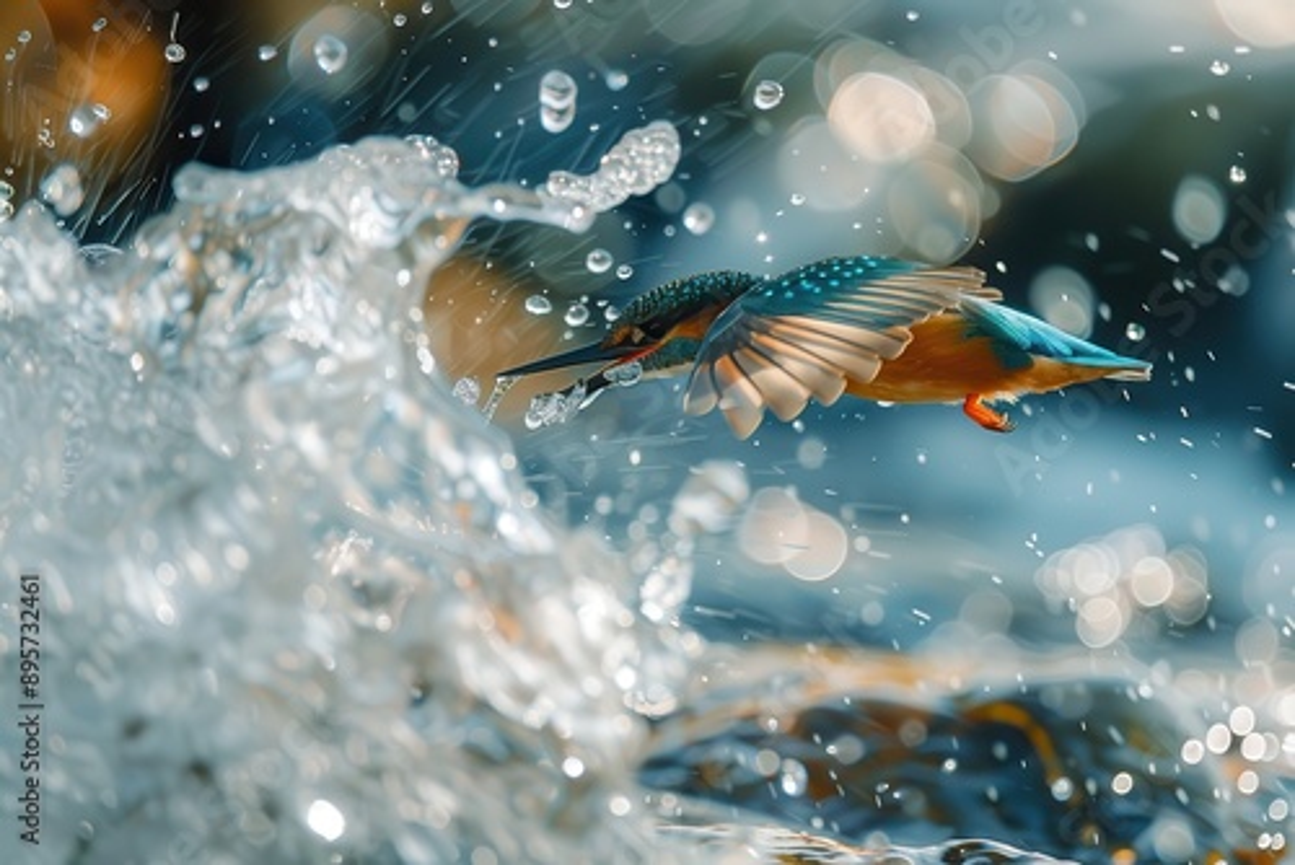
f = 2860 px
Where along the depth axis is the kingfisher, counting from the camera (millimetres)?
692mm

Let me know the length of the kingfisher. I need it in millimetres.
165mm

